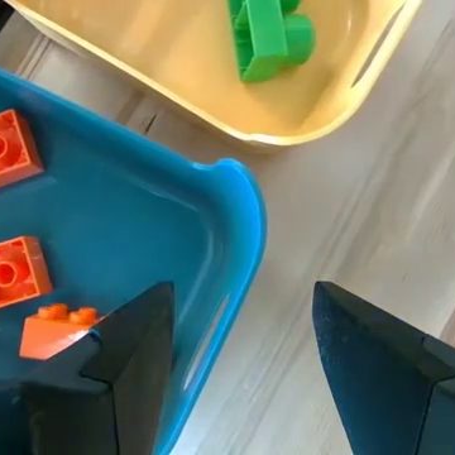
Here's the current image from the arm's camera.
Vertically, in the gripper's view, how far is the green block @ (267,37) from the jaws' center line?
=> Approximately 0.078 meters up.
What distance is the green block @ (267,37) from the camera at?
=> 0.215 meters, roughly.
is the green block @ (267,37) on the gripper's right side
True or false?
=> True
